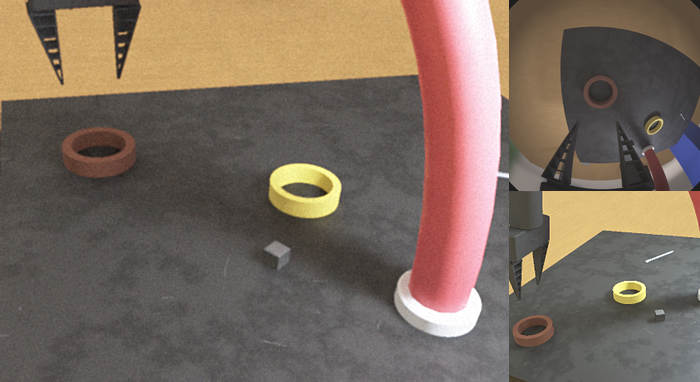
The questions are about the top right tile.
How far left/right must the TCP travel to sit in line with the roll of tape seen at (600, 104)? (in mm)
It's 3 mm to the right.
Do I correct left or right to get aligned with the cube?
Right, no doubt.
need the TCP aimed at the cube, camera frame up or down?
Down, in the image.
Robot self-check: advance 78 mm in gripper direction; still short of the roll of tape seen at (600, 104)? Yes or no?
Yes
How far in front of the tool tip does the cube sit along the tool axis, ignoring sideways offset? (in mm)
The cube is 57 mm ahead.
